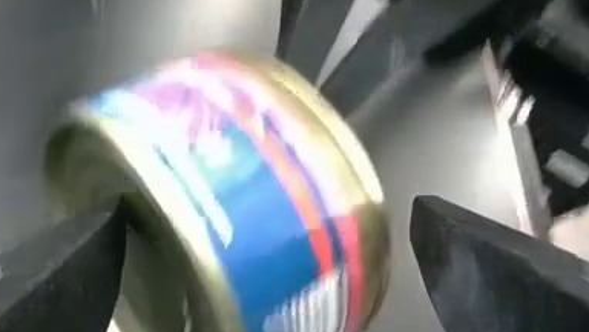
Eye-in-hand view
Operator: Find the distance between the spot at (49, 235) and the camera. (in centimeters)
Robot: 7.9 cm
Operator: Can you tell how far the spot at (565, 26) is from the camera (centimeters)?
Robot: 14.6 cm
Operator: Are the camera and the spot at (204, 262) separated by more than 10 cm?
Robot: no
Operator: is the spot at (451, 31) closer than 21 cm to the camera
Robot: yes
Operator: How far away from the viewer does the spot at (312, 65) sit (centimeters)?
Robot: 11.5 cm
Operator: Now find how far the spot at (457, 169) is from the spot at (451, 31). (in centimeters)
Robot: 17.9 cm
